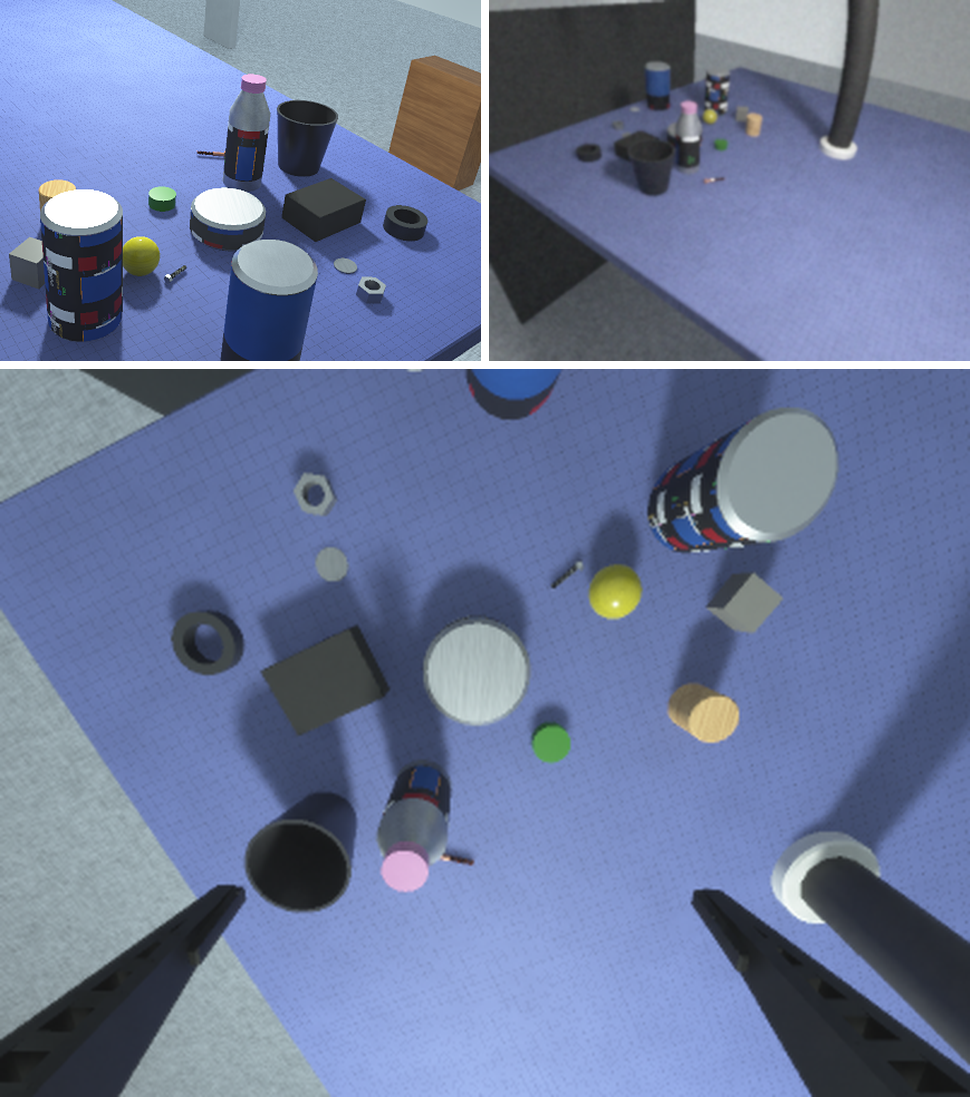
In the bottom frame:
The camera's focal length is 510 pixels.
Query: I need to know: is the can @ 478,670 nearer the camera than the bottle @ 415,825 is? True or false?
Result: false
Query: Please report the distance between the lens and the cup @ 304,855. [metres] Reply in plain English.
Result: The distance between the lens and the cup @ 304,855 is 0.451 metres.
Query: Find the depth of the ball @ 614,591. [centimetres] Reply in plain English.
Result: The z-distance from the camera to the ball @ 614,591 is 38.1 centimetres.
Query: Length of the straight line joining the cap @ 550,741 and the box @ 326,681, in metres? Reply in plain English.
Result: From the cap @ 550,741 to the box @ 326,681 it is 0.191 metres.
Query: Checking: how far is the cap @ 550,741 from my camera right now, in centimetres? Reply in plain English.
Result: The cap @ 550,741 has a depth from the camera of 43.7 centimetres.
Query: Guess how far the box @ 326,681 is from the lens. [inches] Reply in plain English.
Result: The distance between the lens and the box @ 326,681 is 15.6 inches.
